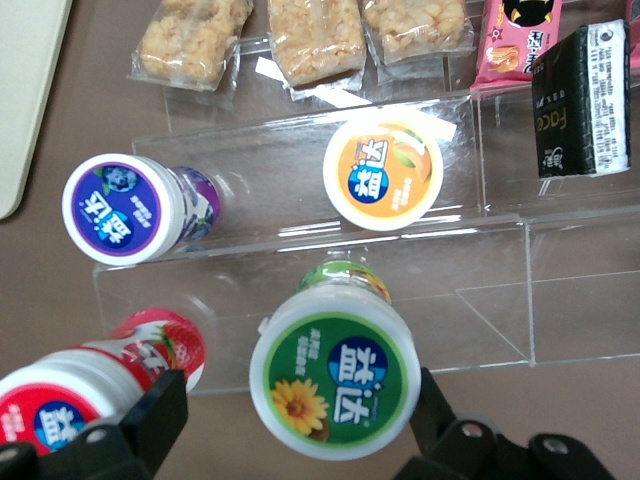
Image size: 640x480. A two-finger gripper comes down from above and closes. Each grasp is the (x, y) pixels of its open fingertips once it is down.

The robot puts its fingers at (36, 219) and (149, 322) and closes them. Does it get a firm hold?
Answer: No

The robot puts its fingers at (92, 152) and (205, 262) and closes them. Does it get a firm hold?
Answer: Yes

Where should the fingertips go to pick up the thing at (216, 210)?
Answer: [[141, 139], [153, 276]]

